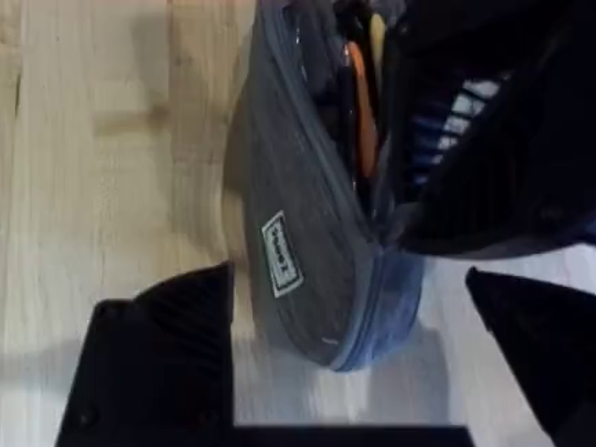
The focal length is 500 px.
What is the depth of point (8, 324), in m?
0.27
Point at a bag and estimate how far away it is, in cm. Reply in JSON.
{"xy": [311, 220], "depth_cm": 22.7}
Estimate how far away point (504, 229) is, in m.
0.14
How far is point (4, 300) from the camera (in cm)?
27.5
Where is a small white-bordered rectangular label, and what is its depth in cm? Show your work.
Location: (277, 254)
Opposite edges: (268, 221), (290, 291)
Apparent span = √((290 - 268)² + (291 - 221)²) = 73 px
Actual span ≈ 3.6 cm
Distance = focal length × actual span / apparent span = 500 × 3.6 / 73 = 24.7 cm
